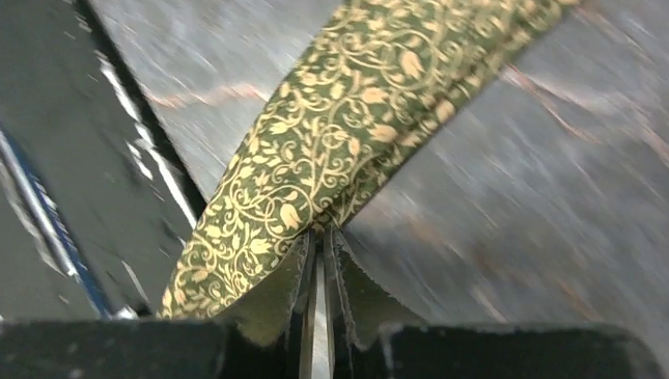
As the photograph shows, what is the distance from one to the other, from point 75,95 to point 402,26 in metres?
0.13

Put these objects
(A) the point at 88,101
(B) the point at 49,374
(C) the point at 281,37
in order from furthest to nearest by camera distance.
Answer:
(A) the point at 88,101
(C) the point at 281,37
(B) the point at 49,374

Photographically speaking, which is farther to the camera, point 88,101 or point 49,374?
point 88,101

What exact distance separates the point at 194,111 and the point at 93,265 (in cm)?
8.0

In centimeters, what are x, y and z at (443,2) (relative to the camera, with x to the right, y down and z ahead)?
(3.1, -5.3, 12.8)

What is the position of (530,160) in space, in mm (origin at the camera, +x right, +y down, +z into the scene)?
(57, -9, 132)

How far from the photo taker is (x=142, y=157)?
171 mm

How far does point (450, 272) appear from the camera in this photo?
143 mm

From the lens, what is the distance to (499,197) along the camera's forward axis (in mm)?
136

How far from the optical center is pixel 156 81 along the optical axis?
0.545 ft

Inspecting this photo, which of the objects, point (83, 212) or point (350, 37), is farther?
point (83, 212)

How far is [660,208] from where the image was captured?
0.12 m

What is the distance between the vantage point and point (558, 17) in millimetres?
125

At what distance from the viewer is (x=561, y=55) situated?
5.00 inches

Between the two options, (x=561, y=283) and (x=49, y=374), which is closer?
(x=49, y=374)

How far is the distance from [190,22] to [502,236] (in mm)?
129

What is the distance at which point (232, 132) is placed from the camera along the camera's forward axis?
15.9 centimetres

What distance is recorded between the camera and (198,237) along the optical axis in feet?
0.51

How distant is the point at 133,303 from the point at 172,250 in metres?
0.03

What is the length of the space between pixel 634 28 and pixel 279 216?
112 millimetres

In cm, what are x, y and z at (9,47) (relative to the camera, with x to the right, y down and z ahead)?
(-13.6, -6.0, 18.3)

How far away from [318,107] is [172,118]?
63 mm

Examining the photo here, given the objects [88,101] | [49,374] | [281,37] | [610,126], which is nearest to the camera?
[49,374]
